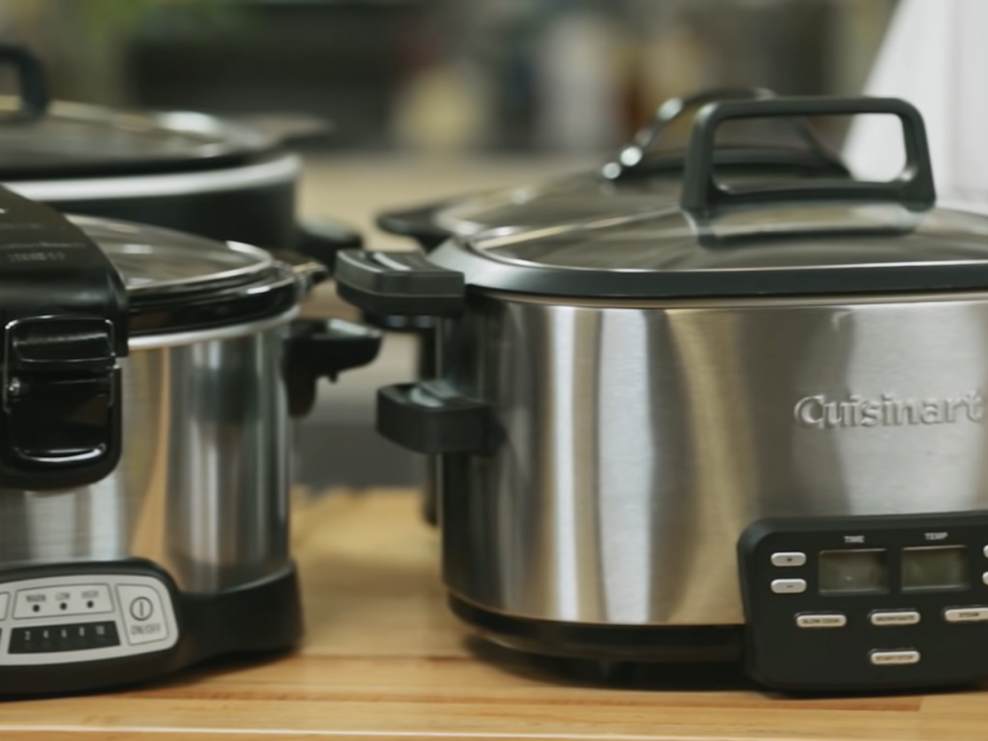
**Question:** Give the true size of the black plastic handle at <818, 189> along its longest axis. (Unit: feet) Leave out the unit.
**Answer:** 0.4

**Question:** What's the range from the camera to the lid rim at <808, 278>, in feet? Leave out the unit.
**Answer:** 4.3

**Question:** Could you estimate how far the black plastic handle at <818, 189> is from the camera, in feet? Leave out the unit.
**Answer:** 4.7

